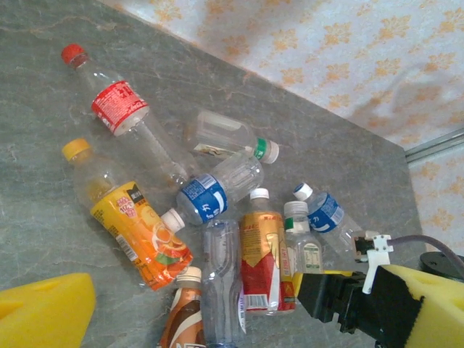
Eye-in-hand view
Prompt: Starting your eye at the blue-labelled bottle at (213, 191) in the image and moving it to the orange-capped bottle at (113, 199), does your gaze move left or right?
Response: Left.

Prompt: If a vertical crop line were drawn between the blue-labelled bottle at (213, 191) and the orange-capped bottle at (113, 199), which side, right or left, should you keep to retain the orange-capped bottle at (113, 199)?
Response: Left.

